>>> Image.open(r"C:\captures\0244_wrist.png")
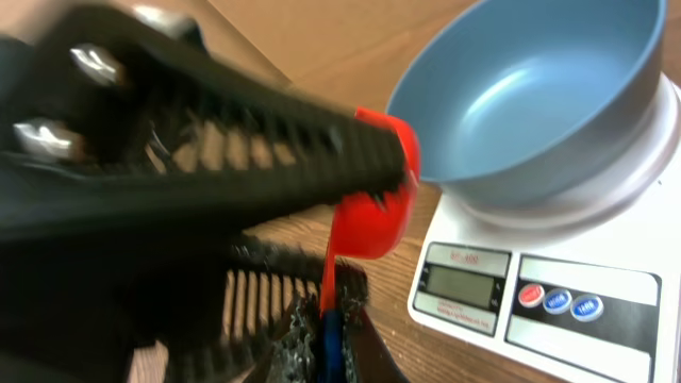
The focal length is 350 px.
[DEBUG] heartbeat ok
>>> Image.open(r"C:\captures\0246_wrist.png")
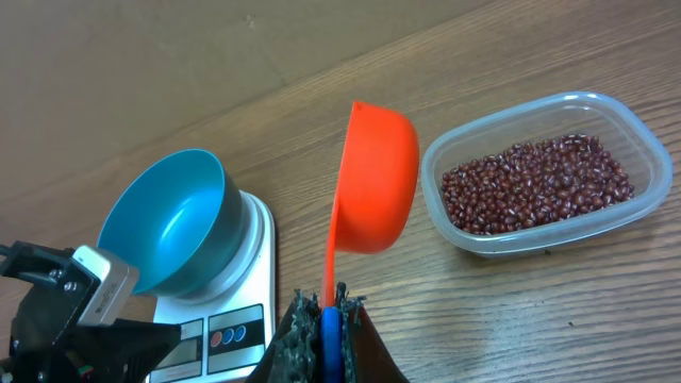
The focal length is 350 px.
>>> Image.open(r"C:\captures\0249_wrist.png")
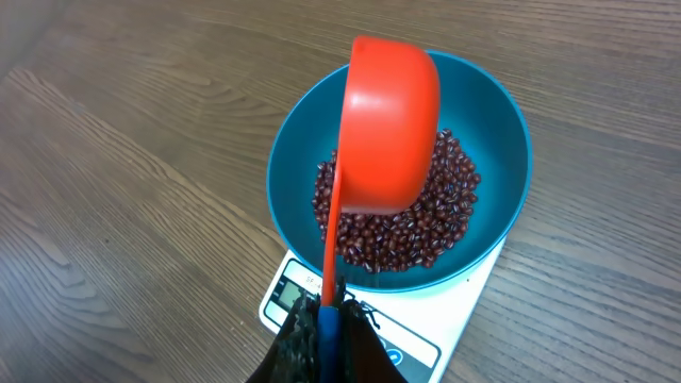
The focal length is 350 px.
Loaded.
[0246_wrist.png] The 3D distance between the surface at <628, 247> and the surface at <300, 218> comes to thirty-one centimetres.
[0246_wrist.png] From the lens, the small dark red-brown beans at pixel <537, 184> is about twenty-eight centimetres away.
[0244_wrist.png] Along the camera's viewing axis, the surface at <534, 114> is twenty-five centimetres out.
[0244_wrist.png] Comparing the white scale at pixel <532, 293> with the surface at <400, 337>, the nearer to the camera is the white scale at pixel <532, 293>.
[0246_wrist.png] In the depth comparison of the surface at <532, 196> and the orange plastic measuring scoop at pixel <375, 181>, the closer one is the orange plastic measuring scoop at pixel <375, 181>.
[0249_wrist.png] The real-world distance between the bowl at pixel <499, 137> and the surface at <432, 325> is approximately fourteen centimetres.
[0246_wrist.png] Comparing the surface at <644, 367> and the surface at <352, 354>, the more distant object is the surface at <644, 367>.
